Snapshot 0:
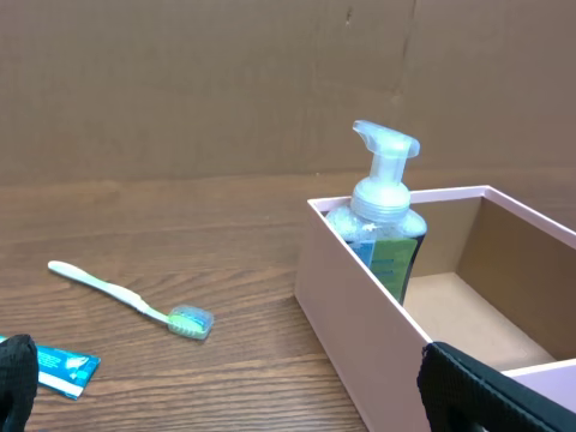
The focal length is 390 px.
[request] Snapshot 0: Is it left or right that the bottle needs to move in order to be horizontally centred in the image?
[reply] Left
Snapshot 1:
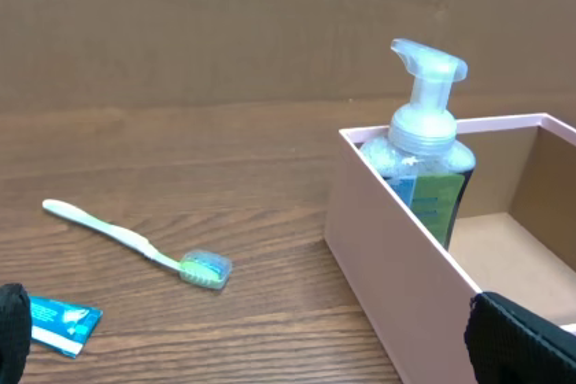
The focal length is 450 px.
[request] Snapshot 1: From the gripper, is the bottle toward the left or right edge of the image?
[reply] Right
